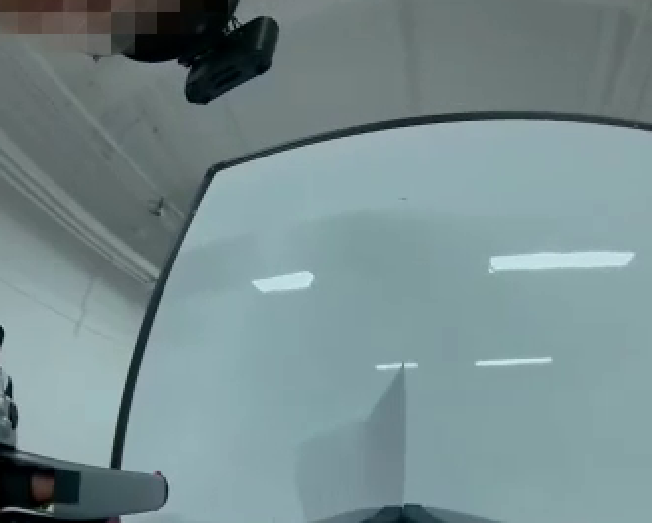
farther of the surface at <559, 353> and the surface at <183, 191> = the surface at <183, 191>
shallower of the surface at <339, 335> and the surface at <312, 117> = the surface at <339, 335>
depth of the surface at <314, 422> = 0.20 m
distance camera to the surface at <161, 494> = 0.16 m
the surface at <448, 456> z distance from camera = 0.15 m
